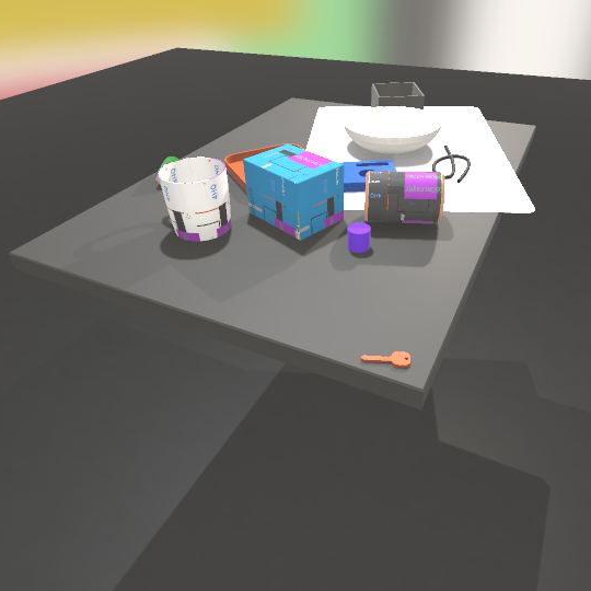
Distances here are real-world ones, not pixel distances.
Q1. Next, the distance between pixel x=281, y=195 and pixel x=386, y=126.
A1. approximately 45.2 cm

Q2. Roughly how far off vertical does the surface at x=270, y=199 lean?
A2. approximately 0°

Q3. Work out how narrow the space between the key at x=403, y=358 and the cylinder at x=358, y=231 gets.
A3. approximately 20.0 cm

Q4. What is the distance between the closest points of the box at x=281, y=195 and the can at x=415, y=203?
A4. approximately 3.2 cm

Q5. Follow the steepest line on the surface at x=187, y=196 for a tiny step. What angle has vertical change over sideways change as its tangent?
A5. approximately 89°

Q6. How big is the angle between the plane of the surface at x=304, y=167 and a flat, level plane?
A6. approximately 0°

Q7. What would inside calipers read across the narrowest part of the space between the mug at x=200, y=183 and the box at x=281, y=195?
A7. approximately 3.2 cm

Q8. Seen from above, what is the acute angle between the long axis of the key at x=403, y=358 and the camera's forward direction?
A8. approximately 80°

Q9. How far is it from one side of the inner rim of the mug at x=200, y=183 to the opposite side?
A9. approximately 8.9 cm

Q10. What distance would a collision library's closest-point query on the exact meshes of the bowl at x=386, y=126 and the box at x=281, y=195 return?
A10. approximately 18.9 cm

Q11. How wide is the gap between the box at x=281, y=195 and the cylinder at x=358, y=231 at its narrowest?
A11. approximately 5.4 cm

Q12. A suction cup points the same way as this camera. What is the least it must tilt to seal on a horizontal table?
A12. approximately 53°

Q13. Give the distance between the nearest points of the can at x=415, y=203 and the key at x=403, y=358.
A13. approximately 25.5 cm

